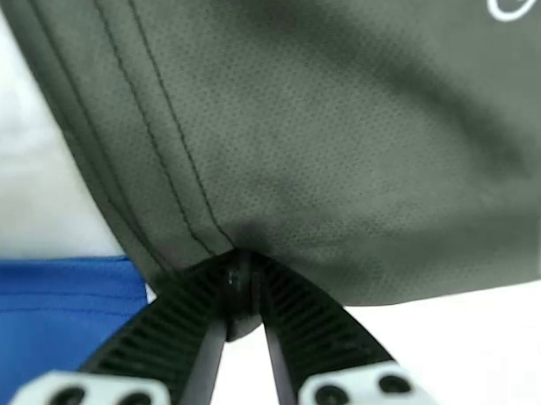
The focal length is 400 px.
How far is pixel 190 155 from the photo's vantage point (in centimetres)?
10.0

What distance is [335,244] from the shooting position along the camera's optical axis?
115 mm

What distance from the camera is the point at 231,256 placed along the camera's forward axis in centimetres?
11.5

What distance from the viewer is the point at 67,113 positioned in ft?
0.316

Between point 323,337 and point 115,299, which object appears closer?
point 323,337

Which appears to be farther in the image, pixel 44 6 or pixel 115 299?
pixel 115 299

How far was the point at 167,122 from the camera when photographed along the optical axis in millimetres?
96

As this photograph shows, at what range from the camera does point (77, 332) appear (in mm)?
125

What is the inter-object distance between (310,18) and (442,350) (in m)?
0.119

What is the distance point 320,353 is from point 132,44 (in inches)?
3.11

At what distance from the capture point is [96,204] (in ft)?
0.359

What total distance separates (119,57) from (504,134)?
0.096 meters

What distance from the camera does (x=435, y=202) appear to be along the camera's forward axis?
113 mm

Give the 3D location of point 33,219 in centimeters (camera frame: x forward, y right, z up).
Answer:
(11.2, -6.6, -0.5)

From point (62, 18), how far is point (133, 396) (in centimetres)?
8.2

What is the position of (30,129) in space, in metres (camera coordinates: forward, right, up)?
(0.101, -0.061, 0.018)

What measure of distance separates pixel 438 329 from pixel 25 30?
0.148 meters

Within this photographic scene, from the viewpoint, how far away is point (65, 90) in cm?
9.4

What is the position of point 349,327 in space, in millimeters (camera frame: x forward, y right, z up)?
(88, 17, -28)

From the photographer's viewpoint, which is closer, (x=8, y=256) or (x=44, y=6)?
(x=44, y=6)
